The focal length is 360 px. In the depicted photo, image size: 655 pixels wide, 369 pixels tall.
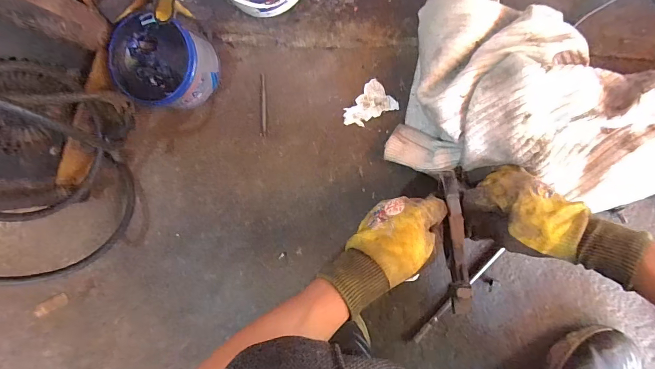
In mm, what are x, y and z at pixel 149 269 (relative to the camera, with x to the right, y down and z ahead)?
(-294, 140, 597)

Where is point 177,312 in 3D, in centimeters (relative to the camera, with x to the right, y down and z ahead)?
(-24.4, 20.8, 58.8)

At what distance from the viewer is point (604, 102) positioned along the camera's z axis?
431 mm

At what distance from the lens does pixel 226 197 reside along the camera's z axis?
0.582 meters

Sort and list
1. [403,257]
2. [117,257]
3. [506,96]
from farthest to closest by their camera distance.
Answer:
[117,257] → [506,96] → [403,257]

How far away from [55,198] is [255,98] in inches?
12.45

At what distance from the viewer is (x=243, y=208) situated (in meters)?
0.577

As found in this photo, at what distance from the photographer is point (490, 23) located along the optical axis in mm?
455

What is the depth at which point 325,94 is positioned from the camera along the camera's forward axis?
0.559m

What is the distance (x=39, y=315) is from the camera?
62.9cm

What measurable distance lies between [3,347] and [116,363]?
0.850ft

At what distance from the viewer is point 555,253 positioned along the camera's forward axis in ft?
1.202

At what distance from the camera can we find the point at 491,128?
0.436m

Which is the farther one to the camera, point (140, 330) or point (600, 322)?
point (140, 330)

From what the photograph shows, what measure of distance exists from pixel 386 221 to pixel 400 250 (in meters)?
0.034

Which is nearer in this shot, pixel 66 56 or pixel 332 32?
pixel 66 56

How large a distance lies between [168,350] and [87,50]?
18.48 inches

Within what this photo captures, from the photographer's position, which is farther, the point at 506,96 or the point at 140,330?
the point at 140,330

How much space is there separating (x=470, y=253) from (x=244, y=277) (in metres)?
0.351

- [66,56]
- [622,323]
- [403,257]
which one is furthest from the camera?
[622,323]

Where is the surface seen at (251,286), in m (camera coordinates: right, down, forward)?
(-0.122, 0.162, 0.578)

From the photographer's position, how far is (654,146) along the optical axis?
463 mm

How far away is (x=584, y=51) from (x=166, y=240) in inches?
26.02
